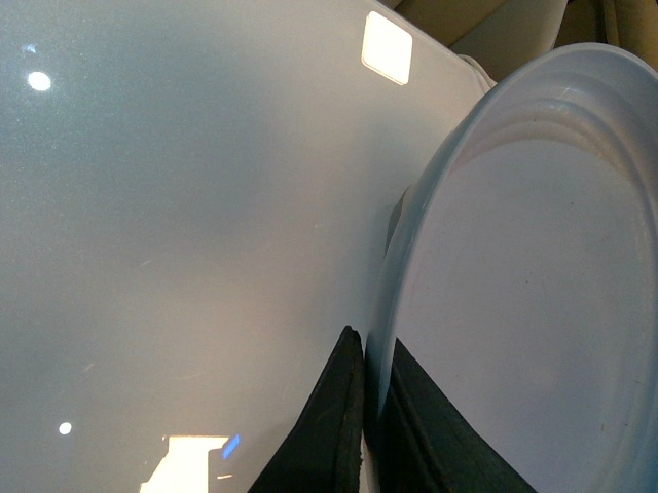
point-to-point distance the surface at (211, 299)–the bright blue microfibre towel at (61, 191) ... Bright blue microfibre towel not visible.
3D dist the surface at (112, 392) to the surface at (22, 109) ... 0.233 meters.
